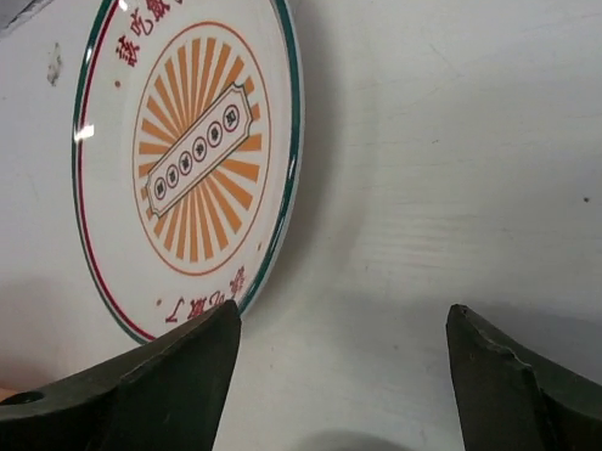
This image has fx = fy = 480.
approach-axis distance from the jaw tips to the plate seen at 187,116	0.135 meters
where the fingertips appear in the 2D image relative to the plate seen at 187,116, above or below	below
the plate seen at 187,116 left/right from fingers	0.086 meters left
